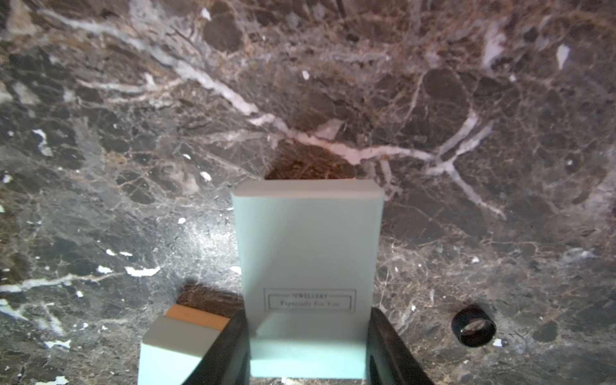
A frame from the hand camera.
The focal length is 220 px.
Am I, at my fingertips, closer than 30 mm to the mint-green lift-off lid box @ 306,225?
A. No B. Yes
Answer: A. No
